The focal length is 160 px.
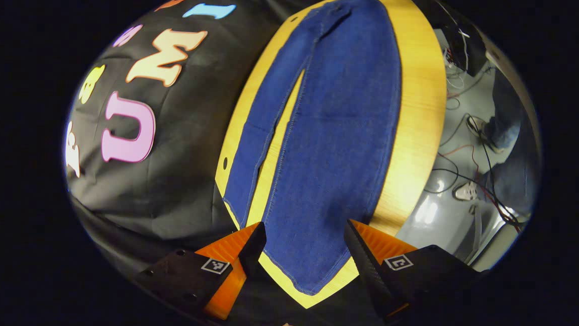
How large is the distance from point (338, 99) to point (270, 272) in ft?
1.347

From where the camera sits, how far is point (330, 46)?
0.783 feet

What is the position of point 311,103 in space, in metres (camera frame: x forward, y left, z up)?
(0.258, -0.036, 0.116)

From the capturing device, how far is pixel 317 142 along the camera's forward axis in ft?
0.761

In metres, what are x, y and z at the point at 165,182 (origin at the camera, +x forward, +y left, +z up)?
(0.583, 0.585, -0.107)

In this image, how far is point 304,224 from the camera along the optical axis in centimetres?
22.4

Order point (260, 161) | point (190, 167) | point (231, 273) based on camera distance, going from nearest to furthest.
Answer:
point (231, 273), point (260, 161), point (190, 167)

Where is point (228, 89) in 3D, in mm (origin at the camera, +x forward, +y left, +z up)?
(622, 283, 374)

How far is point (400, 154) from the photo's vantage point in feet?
0.445

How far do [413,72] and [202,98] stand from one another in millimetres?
723

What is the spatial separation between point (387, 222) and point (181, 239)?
3.079ft

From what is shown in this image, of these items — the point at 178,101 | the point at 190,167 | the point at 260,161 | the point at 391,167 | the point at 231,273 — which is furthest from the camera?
the point at 190,167

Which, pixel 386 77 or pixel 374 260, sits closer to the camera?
pixel 374 260

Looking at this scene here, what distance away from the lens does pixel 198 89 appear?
543mm

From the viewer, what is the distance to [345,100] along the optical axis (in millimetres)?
201

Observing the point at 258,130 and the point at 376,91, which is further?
the point at 258,130

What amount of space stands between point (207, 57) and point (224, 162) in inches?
21.74

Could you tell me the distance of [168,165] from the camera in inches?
22.74

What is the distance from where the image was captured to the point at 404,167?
0.131m

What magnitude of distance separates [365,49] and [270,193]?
343 millimetres

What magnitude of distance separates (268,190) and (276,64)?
43.4 cm

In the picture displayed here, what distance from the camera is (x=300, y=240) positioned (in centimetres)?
22.3

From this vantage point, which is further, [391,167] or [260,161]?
[260,161]
